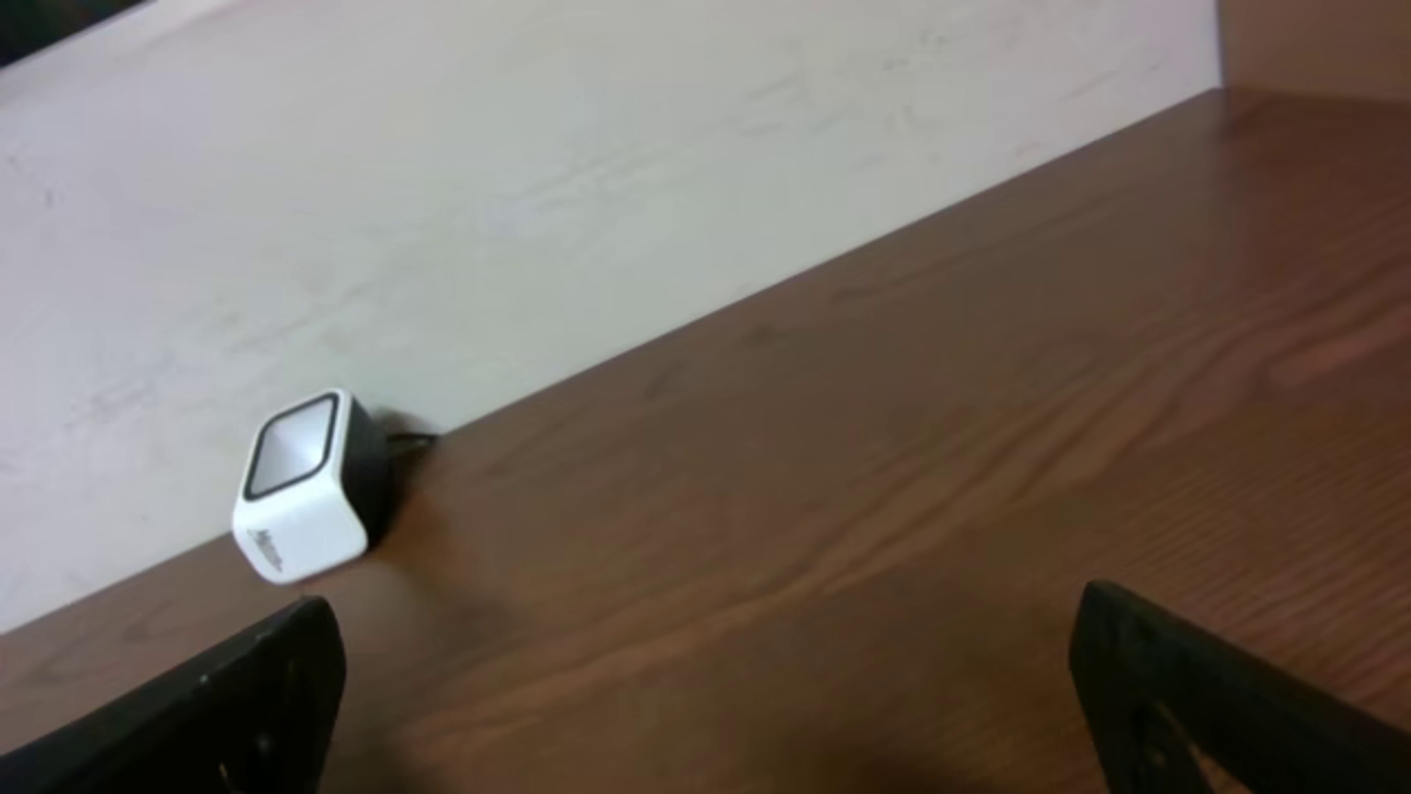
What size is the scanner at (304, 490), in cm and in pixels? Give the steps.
Real size ~ 12.1 cm
Edges: (233, 526), (389, 448)
Apparent size = sqrt((389 - 233)**2 + (526 - 448)**2) = 174 px
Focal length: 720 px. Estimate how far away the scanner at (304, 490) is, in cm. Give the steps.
Distance = focal length * real size / apparent size = 720 * 12.1 / 174 = 50.1 cm
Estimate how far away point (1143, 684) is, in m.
0.08
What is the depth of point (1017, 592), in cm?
28.2
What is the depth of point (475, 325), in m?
0.59
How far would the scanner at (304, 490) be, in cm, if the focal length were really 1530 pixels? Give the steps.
Distance = focal length * real size / apparent size = 1530 * 12.1 / 174 = 106.4 cm
